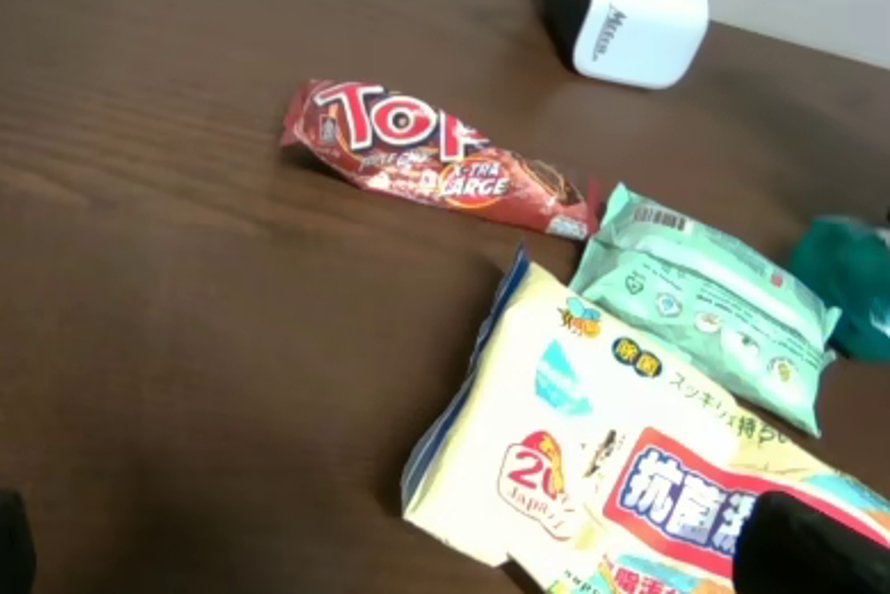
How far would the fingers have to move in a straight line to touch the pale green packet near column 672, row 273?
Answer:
Roughly 268 mm.
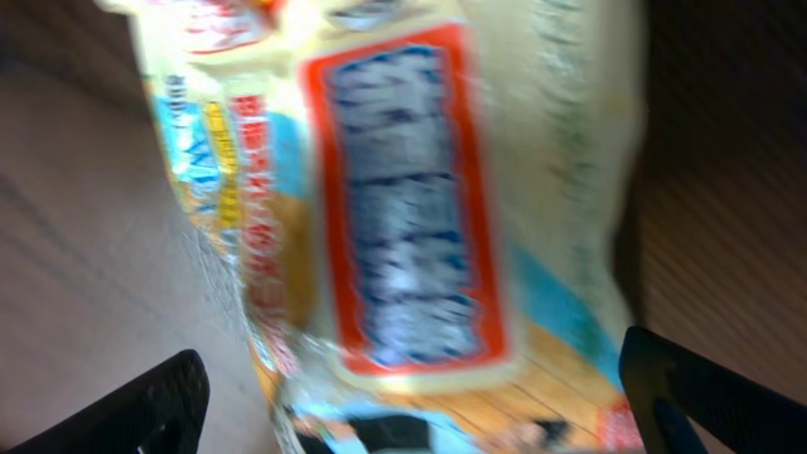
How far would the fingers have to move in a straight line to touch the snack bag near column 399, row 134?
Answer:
Roughly 56 mm.
